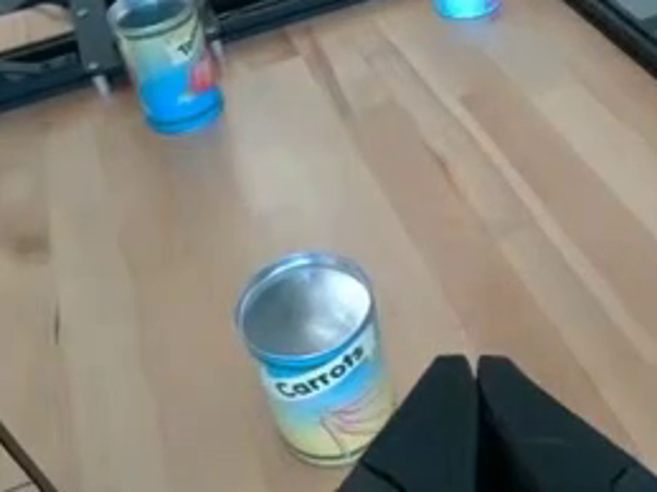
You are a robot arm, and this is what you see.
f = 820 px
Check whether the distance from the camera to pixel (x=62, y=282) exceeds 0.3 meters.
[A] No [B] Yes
[B]
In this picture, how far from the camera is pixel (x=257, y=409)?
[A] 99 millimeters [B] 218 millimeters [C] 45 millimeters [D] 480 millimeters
[D]
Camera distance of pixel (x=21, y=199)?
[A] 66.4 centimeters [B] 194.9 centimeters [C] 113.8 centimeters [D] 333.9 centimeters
[A]
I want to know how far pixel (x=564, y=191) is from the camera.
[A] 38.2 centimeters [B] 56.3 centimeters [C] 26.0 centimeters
[B]
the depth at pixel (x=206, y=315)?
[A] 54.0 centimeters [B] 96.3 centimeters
[A]
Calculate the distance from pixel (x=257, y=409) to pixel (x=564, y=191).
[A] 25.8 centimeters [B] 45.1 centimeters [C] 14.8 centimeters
[A]
